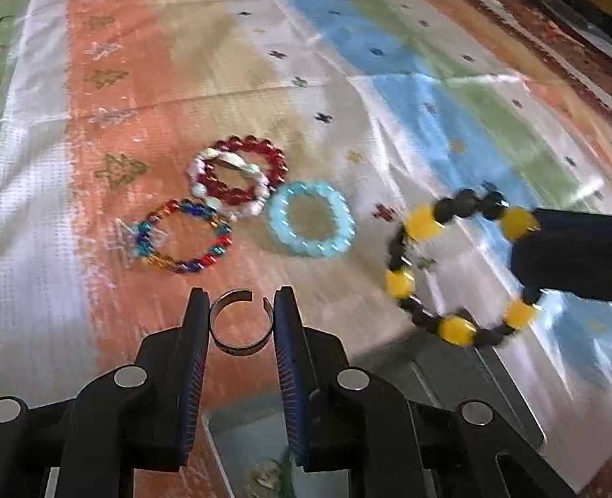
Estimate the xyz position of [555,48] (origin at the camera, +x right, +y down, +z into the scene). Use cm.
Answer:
(62.0, -44.3, 76.4)

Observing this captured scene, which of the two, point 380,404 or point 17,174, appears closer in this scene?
point 380,404

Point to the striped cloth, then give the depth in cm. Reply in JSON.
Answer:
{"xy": [33, 162], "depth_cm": 26.8}

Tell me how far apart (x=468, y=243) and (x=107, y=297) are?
271 millimetres

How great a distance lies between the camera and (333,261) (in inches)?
11.41

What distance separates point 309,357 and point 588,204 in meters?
0.480

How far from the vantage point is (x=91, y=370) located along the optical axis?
0.201 meters

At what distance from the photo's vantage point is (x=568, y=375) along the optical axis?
0.261 m

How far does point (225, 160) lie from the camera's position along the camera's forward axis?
31.1 cm

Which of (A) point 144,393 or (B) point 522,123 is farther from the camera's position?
(B) point 522,123

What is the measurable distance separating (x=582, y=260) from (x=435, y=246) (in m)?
0.212

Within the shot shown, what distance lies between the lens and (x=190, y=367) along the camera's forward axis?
85 mm

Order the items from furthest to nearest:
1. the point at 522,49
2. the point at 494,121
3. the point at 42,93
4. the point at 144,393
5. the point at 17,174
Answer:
the point at 522,49 > the point at 494,121 > the point at 42,93 > the point at 17,174 > the point at 144,393

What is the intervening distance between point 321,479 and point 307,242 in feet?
0.526

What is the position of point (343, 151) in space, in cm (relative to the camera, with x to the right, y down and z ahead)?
(3.4, -8.6, 35.7)

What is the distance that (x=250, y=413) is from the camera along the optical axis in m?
0.179

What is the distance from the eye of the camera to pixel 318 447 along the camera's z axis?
2.80 inches

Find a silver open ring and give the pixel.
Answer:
(238, 321)

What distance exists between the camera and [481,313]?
282mm
